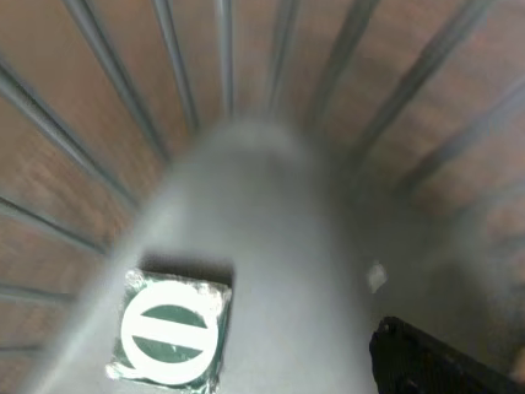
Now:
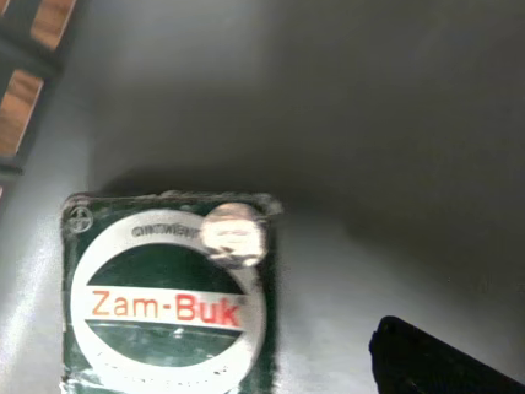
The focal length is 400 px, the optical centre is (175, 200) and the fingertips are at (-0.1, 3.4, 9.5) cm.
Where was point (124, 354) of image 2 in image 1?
[146, 353]
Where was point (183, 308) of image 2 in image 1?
[182, 329]
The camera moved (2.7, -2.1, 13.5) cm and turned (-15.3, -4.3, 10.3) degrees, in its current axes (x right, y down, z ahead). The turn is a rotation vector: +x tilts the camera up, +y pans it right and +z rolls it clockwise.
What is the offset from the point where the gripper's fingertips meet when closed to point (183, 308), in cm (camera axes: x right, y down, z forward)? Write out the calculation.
Match in image 1: (182, 329)
Lens distortion: small
Corrected for the turn = (182, 329) rotated by (15.3, 4.3, -10.3) degrees = (224, 213)
Shift in y = 213 - 308 = -95 px
Pixels from centre = 213 - 200 = 13 px
Depth = (focal length × move down - pixels from centre × move ahead) / shift = (400 × (-2.1) - 13 × 13.5) / (-95) = (-840 - 175.5) / (-95) = -1015.5 / (-95) = 10.7 cm
Right of the camera = (x - centre x) × depth / focal length = (183 - 175) × 10.7 / 400 = 0.2 cm
Down from the camera = (y - centre y) × depth / focal length = (308 - 200) × 10.7 / 400 = 2.9 cm
From the fingertips = (right, down, depth) - fingertips = (0.2, 2.9, 10.7) - (-0.1, 3.4, 9.5) = (0.3, -0.5, 1.2) cm
If I closed now, would that point be between the fingertips? maybe
